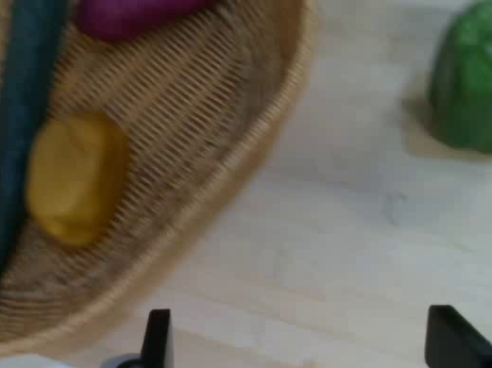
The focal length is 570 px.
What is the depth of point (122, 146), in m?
0.379
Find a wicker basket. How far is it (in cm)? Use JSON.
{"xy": [201, 92], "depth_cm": 41.0}
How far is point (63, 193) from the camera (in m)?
0.349
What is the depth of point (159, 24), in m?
0.414
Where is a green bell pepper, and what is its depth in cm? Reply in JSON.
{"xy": [461, 80], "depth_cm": 31.9}
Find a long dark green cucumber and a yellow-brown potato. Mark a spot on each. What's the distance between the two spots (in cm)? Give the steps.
Long dark green cucumber: at (37, 19), depth ≈ 37.7 cm
Yellow-brown potato: at (79, 158), depth ≈ 35.3 cm
Offset in the image plane ≈ 9.9 cm
Depth offset = 37.7 - 35.3 = 2.4 cm
Total distance = √(offset in the image plane² + depth offset²) = √(9.9² + 2.4²) = 10.2 cm
